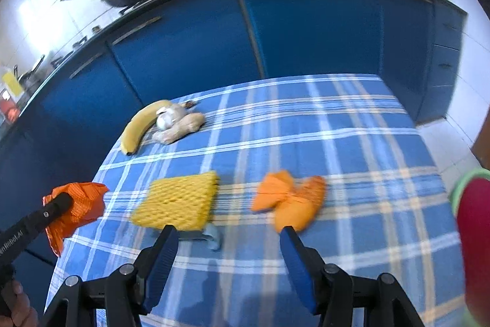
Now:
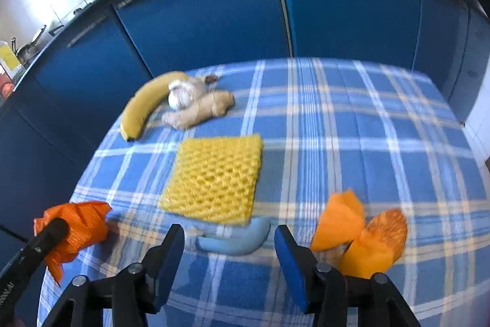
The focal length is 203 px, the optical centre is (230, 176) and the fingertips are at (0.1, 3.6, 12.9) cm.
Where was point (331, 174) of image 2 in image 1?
[272, 161]
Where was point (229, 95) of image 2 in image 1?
[202, 116]
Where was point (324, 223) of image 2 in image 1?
[259, 192]
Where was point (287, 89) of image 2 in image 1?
[245, 106]
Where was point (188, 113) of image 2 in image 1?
[172, 131]
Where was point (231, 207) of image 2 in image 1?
[196, 198]
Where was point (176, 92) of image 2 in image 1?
[162, 116]
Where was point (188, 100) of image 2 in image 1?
[172, 121]
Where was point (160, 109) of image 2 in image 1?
[151, 130]
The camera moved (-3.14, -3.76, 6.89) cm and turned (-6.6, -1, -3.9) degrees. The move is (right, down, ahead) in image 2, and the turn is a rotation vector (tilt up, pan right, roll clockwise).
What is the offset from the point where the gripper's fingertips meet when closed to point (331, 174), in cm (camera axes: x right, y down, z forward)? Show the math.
Same point in image 1: (272, 161)
Lens distortion: too large to triangulate
Depth ≈ 15.5 cm
Right of the camera ≈ 8.5 cm
Down from the camera ≈ -0.2 cm
Offset = (right, down, depth) − fingertips = (8.5, -0.2, 15.5) − (0.1, 3.6, 12.9) = (8.4, -3.8, 2.6) cm
Is that point where the fingertips would close? no
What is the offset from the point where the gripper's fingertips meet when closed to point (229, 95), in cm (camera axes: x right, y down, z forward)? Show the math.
Same point in image 1: (202, 116)
Lens distortion: too large to triangulate
Depth ≈ 22.3 cm
Right of the camera ≈ -0.1 cm
Down from the camera ≈ -9.5 cm
Offset = (right, down, depth) − fingertips = (-0.1, -9.5, 22.3) − (0.1, 3.6, 12.9) = (-0.2, -13.1, 9.4) cm
Is that point where the fingertips would close? no
